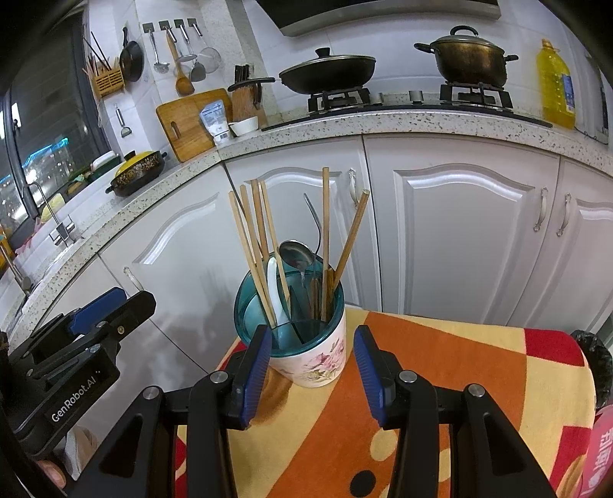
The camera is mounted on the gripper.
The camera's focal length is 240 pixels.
In terms of distance to the camera, between point (316, 422) and point (175, 140) the larger belongs to point (175, 140).
From the viewpoint of this photo, point (412, 187) is 45.8 centimeters away.
Measured from the camera, the closer of point (471, 299) and point (294, 315) is point (294, 315).
Point (337, 191) is at a depth of 56.1 centimeters.
Looking through the camera, point (392, 451) is about 19.6 centimeters away.
